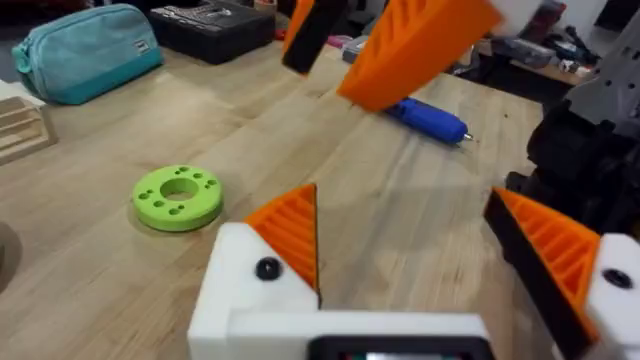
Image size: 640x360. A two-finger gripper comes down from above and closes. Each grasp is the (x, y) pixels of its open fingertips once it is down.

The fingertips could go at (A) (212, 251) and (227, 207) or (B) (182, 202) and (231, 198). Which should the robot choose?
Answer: B

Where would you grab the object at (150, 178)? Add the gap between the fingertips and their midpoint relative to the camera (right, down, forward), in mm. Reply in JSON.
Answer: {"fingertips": [[168, 249], [180, 196]], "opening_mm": 75, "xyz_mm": [-143, 38, 367]}

